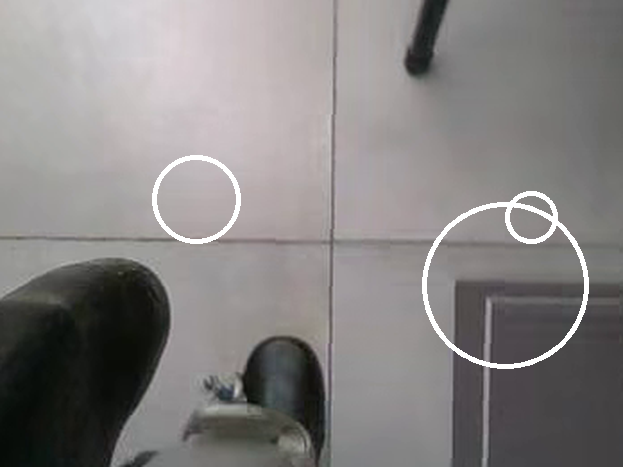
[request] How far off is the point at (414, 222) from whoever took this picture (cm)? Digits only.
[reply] 61.5
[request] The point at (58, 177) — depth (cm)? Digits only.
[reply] 62.8
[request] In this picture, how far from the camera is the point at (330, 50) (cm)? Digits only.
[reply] 61.6
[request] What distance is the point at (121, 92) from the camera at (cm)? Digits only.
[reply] 62.0
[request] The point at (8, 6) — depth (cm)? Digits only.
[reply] 62.2
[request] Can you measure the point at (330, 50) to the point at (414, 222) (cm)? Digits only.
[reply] 16.2
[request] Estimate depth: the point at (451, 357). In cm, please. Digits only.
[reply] 61.0
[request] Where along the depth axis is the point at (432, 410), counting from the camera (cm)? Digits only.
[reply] 61.2
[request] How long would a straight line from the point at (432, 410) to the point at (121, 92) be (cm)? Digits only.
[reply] 37.8
